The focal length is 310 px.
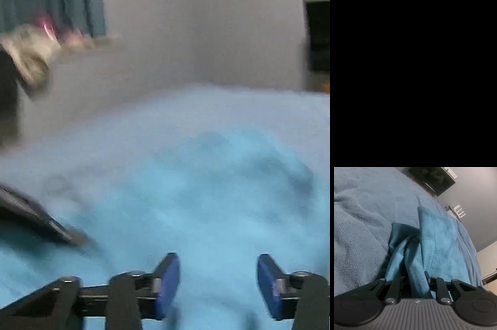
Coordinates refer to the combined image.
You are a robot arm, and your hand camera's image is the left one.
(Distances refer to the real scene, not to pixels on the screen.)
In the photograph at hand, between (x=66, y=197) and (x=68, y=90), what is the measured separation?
1580mm

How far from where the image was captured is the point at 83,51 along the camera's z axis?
2027mm

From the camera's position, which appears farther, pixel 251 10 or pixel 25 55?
pixel 251 10

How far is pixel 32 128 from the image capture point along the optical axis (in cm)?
189.5

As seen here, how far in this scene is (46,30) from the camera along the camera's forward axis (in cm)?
196.4

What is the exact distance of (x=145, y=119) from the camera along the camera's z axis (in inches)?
40.86

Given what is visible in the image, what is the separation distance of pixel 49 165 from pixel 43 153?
13.9cm

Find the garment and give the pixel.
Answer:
(215, 188)

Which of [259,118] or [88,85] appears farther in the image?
[88,85]

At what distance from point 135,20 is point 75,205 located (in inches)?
80.30

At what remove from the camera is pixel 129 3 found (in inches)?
85.35

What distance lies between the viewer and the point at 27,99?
1.84 metres

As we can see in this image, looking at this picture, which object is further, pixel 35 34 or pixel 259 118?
pixel 35 34

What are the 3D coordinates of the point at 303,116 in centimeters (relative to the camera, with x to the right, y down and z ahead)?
(38.2, -14.0, 80.4)

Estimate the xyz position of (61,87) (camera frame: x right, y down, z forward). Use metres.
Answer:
(-0.704, -0.512, 1.970)

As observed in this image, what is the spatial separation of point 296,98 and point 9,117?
162.9 cm

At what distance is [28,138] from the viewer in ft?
6.20

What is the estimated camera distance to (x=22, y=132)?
1.85 meters
